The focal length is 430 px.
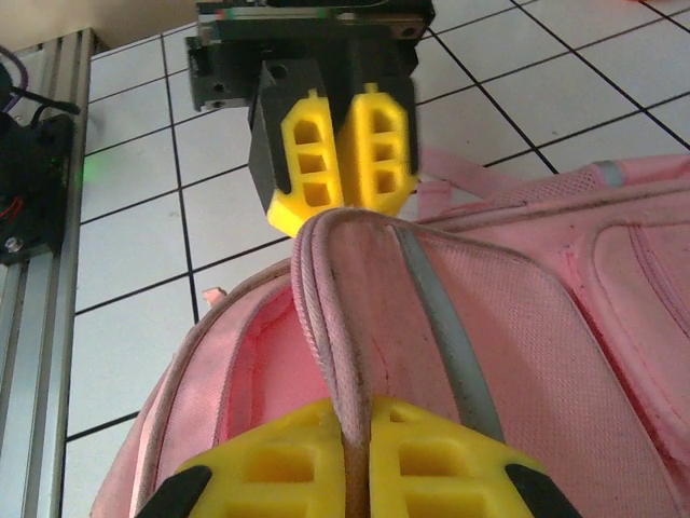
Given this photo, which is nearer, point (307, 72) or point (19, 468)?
point (307, 72)

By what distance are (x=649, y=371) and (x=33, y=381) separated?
1.253 feet

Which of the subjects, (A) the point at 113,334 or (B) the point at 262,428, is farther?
(A) the point at 113,334

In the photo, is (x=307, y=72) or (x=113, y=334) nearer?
(x=307, y=72)

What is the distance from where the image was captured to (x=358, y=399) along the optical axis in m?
0.078

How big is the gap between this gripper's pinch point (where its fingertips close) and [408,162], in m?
0.113

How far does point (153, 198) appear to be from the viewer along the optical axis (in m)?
0.396

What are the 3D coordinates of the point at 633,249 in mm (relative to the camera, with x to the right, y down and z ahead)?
(143, -7, 209)

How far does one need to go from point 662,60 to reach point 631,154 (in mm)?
127

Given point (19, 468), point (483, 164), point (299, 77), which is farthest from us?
point (483, 164)

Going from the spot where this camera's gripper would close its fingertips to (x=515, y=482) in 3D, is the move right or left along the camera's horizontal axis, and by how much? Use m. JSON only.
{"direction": "right", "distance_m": 0.022}

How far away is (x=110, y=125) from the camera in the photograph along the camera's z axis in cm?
47.1

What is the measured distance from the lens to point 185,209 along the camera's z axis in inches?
14.98

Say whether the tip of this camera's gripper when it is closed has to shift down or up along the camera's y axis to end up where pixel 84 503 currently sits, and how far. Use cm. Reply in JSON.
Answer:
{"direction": "down", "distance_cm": 11.3}

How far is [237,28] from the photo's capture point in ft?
0.495

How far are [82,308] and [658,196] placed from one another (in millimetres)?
404

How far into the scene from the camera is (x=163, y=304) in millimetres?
329

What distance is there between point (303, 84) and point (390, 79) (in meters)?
0.036

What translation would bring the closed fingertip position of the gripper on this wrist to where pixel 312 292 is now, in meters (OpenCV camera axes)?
(-0.009, -0.028, 0.000)

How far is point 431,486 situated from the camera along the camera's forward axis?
2.31 inches

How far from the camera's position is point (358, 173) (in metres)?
0.172

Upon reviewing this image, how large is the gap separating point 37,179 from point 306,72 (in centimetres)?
37.3

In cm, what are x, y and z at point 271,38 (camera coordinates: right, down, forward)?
(-2.7, -8.2, 15.4)

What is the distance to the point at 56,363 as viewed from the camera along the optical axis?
0.316 metres

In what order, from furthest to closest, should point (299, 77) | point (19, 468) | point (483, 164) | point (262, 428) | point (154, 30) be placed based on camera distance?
point (154, 30) → point (483, 164) → point (19, 468) → point (299, 77) → point (262, 428)

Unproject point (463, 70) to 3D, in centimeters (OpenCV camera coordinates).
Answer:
(11.8, -19.2, 42.2)

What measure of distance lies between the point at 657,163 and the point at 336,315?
0.251 metres
